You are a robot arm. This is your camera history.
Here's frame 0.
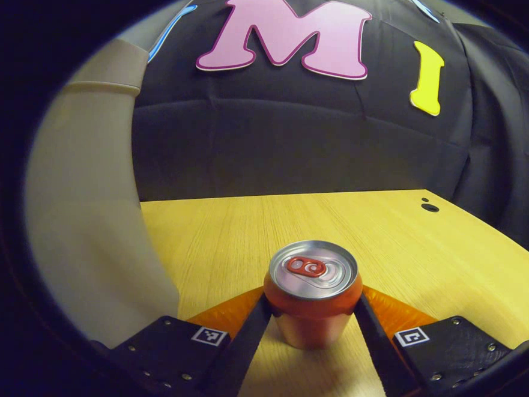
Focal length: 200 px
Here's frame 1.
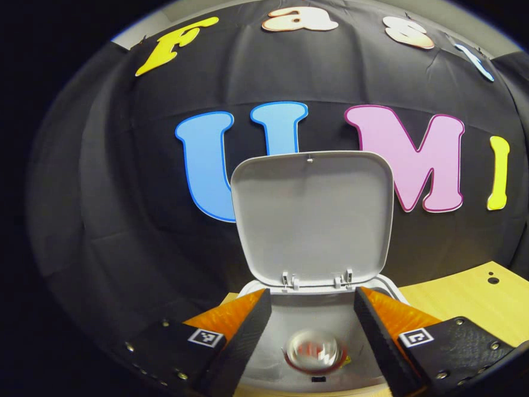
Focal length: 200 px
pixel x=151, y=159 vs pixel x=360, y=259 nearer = pixel x=360, y=259
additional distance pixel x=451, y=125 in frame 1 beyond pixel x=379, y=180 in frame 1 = 4.1 inches
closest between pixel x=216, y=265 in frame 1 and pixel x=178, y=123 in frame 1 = pixel x=178, y=123 in frame 1
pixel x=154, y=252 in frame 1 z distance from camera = 22.7 inches
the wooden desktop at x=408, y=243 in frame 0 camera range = 10.4 inches
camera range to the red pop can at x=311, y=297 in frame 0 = 3.4 inches
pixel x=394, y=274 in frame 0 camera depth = 8.1 inches
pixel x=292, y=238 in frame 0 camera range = 12.4 inches
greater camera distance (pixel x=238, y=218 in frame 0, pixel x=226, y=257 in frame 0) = pixel x=238, y=218 in frame 0
